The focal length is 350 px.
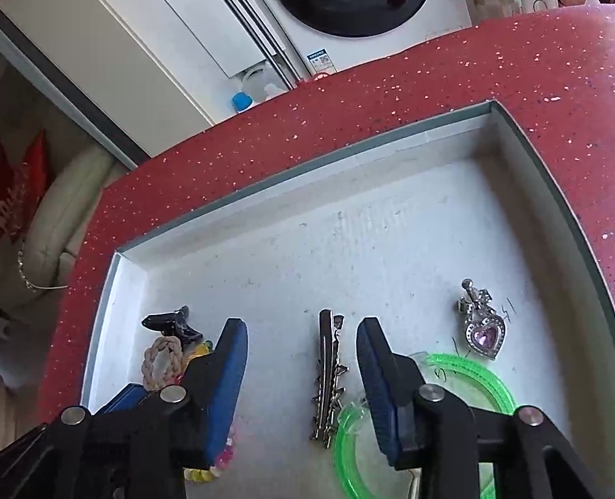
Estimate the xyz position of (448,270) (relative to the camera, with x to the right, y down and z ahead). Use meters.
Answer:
(0.068, 0.010, 0.157)

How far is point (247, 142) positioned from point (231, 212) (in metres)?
0.12

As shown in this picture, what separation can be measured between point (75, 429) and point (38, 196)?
1390mm

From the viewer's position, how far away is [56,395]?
0.889 feet

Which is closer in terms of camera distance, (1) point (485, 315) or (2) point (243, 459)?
(1) point (485, 315)

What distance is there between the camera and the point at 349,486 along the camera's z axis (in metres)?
0.12

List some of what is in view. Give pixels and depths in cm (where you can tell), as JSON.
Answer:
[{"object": "tray", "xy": [560, 207], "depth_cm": 11.3}, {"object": "silver star hair clip", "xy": [329, 380], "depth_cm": 14.8}, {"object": "green bangle", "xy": [348, 465]}, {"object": "purple heart pendant", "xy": [483, 330], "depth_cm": 12.9}]

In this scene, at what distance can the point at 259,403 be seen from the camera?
6.58 inches

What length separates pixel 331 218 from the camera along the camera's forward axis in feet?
0.68

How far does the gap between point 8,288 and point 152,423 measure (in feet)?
4.85

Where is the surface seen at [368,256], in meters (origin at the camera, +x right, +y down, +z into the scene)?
(0.033, 0.004, 0.183)

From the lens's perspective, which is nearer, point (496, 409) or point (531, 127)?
point (496, 409)

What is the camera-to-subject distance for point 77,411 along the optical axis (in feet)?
0.22

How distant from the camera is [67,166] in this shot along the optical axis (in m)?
0.91

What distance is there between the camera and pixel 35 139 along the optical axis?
1097 millimetres

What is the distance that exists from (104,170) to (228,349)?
1.14 meters

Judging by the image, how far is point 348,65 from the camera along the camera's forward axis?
1.07 meters

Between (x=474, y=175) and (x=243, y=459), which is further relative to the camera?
(x=474, y=175)
